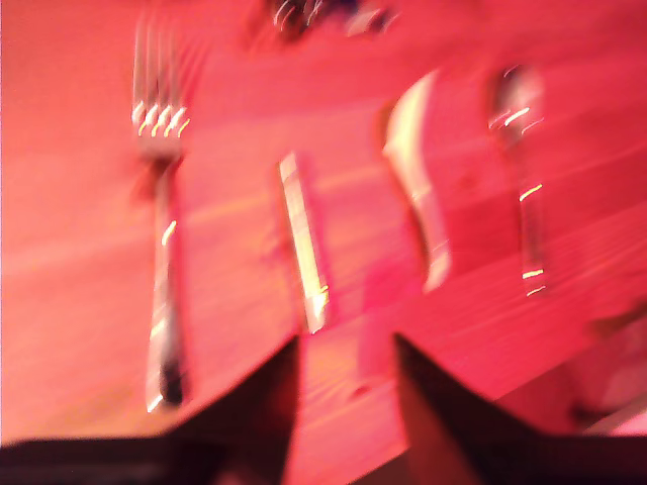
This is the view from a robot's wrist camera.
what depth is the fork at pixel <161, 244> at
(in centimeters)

The z-distance from the camera to the fork at pixel <161, 244> is 26.7 centimeters.

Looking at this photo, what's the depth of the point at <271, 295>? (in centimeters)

The camera sees the point at <271, 295> at a depth of 28.3 centimeters.

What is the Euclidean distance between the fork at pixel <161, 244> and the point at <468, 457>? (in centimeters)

Going straight from the fork at pixel <161, 244> to the point at <468, 457> covers 23.3 centimeters.

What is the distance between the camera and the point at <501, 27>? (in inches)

The point at <501, 27> appears at a camera distance of 16.2 inches.

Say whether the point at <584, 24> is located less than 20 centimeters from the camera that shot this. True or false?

false

